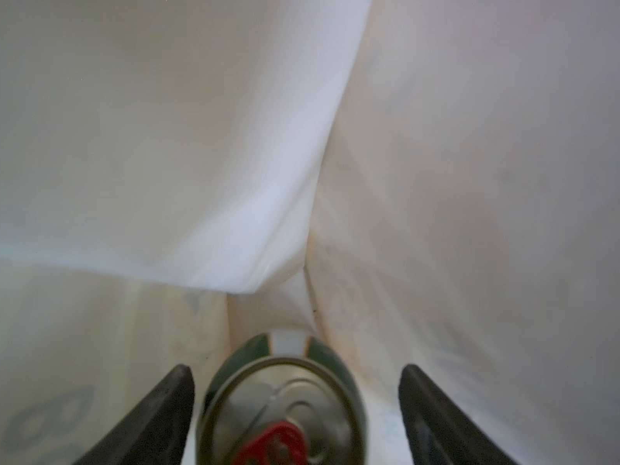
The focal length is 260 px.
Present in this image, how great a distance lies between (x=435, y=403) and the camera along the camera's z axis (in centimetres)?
7.5

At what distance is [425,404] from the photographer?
7.8 centimetres

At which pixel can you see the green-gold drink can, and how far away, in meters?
[280,418], 0.086 meters

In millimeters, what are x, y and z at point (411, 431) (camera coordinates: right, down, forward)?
(33, 62, 88)

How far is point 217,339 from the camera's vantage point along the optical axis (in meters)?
0.191

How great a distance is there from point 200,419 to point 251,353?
2.6cm

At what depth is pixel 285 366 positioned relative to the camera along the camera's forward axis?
0.091m

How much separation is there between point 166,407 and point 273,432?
34mm

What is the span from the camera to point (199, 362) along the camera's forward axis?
0.184 m

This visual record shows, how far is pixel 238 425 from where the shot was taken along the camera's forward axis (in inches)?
3.36

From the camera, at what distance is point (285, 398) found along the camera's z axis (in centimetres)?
8.8

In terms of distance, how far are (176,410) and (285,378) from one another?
0.117ft

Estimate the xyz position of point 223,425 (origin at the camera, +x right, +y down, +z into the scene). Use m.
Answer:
(-0.029, 0.060, 0.085)

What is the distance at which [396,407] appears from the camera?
14.9 centimetres
